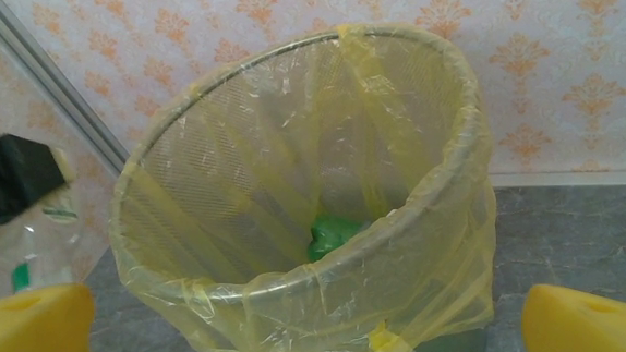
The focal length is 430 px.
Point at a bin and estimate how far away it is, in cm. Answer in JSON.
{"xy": [352, 121], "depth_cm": 41.4}
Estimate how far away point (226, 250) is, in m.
0.40
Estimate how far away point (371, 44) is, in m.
0.35
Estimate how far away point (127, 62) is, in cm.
66.8
